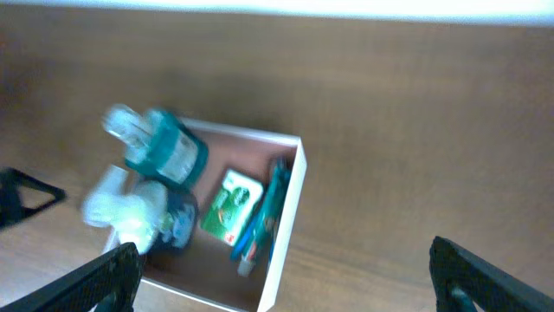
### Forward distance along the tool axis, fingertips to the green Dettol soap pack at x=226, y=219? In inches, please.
The green Dettol soap pack at x=226, y=219 is 9.0 inches ahead.

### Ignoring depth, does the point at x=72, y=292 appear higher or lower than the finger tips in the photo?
The point at x=72, y=292 is lower in the photo.

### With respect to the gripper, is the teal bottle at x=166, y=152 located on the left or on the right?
Left, I think.

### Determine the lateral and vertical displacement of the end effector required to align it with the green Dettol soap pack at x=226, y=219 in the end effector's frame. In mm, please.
The alignment correction needed for the green Dettol soap pack at x=226, y=219 in the gripper's frame is 65 millimeters left and 160 millimeters down.

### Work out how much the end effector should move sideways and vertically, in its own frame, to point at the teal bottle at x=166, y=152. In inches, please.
The alignment correction needed for the teal bottle at x=166, y=152 in the gripper frame is 5.2 inches left and 2.6 inches down.

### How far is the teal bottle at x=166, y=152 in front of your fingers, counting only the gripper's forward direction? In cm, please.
Still 23.5 centimeters.

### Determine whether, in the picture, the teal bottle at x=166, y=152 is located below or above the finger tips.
In the picture, the teal bottle at x=166, y=152 is above the finger tips.

